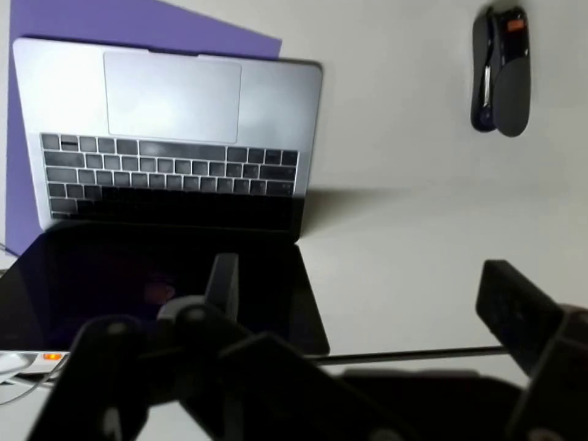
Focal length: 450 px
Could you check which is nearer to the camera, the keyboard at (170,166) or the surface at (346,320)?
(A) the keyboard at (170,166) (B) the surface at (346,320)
(A) the keyboard at (170,166)
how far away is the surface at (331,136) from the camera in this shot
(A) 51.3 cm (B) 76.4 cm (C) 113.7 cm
(A) 51.3 cm
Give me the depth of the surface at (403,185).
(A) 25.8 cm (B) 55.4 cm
(B) 55.4 cm
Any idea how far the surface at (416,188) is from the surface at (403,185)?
1.8 cm
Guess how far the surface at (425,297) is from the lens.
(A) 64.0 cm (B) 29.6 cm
(A) 64.0 cm
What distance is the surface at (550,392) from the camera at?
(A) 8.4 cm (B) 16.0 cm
(A) 8.4 cm
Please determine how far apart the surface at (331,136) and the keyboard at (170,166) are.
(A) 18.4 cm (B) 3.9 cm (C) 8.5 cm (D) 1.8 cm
(A) 18.4 cm
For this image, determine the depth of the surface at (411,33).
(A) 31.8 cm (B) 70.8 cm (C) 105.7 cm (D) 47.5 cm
(D) 47.5 cm
